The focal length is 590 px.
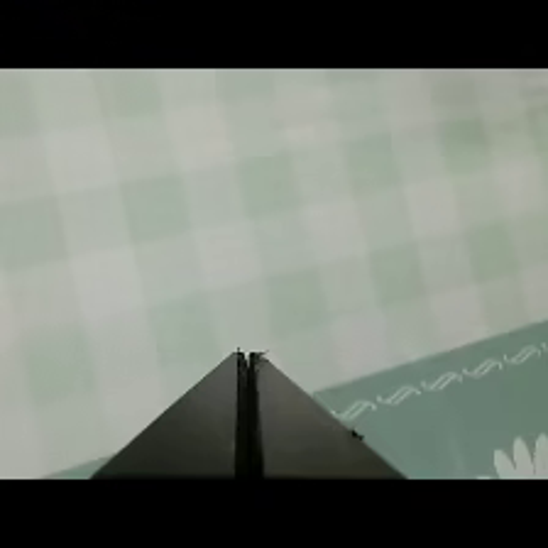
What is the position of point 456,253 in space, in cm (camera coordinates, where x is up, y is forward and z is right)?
(2.2, 42.6, 14.5)

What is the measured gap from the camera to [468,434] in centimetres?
41.5

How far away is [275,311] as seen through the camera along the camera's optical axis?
38.8 cm

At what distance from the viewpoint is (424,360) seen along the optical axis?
1.353ft

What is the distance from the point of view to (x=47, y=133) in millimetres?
361

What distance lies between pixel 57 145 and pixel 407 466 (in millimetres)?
311

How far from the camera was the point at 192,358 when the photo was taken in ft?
1.22

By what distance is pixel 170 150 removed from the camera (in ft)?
1.25

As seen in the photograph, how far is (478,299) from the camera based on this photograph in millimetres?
427

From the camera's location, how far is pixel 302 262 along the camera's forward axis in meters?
0.40

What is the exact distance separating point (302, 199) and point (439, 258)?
0.360 feet

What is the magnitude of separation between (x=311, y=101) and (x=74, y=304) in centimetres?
21.0

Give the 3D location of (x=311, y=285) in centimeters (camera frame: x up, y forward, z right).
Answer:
(-0.1, 39.6, 3.8)

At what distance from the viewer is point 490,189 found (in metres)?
0.44

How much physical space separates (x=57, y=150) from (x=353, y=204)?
19.8cm

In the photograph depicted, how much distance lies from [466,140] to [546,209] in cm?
8.4

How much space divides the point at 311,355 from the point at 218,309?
7.0 cm

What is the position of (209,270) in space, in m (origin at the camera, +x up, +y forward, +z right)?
(0.009, 0.380, -0.030)
